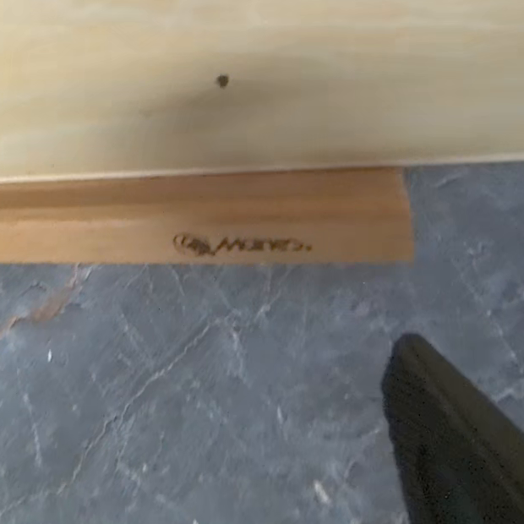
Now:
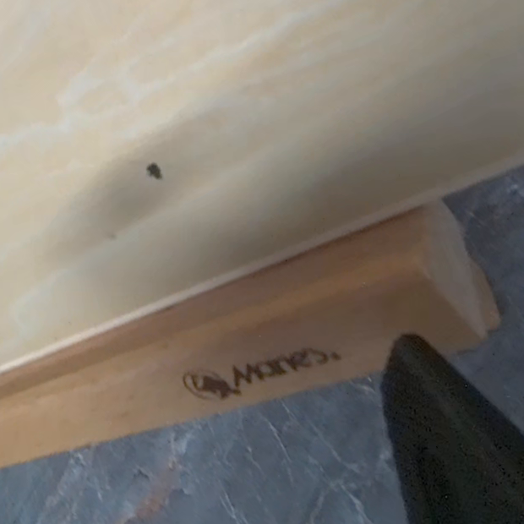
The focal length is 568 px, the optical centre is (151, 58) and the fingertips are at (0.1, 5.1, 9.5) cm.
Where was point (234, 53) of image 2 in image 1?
[352, 26]
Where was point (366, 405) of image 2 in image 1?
[258, 274]
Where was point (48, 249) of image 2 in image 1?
[76, 106]
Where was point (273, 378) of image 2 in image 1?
[250, 252]
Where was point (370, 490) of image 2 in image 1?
[247, 329]
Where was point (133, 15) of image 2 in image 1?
out of view
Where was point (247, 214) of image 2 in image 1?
[274, 133]
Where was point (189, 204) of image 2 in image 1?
[232, 113]
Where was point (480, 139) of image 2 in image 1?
[466, 139]
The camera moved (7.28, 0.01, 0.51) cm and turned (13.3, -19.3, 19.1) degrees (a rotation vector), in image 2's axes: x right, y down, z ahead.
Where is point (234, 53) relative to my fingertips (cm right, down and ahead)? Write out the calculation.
Match in image 1: (352, 26)
Lens distortion: small
With the camera's turn undone = (352, 26) rotated by (-13.3, 19.3, -19.1) degrees = (600, 50)
Parallax in x = 600 - 234 = 366 px
Pixels from centre = 600 - 151 = 449 px
Depth = (focal length · move right - pixels from centre · move ahead) / parallax = (568 · 7.28 - 449 · 0.51) / 366 = (4135.04 - 228.99) / 366 = 3906.05 / 366 = 10.7 cm
Right of the camera = (x - centre x) · depth / focal length = (234 - 151) · 10.7 / 568 = 1.6 cm
Down from the camera = (y - centre y) · depth / focal length = (53 - 58) · 10.7 / 568 = -0.1 cm
From the fingertips = (right, down, depth) - fingertips = (1.6, -0.1, 10.7) - (0.1, 5.1, 9.5) = (1.5, -5.2, 1.2) cm
Would the fingertips close on that exact spot? no
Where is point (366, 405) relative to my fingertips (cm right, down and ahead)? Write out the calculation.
Match in image 1: (258, 274)
Lens distortion: small
With the camera's turn undone = (258, 274) rotated by (-13.3, 19.3, -19.1) degrees = (625, 394)
Parallax in x = 625 - 366 = 259 px
Pixels from centre = 625 - 151 = 474 px
Depth = (focal length · move right - pixels from centre · move ahead) / parallax = (568 · 7.28 - 474 · 0.51) / 259 = (4135.04 - 241.74) / 259 = 3893.3 / 259 = 15.0 cm
Right of the camera ≈ 5.7 cm
Down from the camera ≈ 8.5 cm
From the fingertips = (right, down, depth) - fingertips = (5.7, 8.5, 15.0) - (0.1, 5.1, 9.5) = (5.6, 3.4, 5.5) cm
Would the fingertips close on that exact spot? no
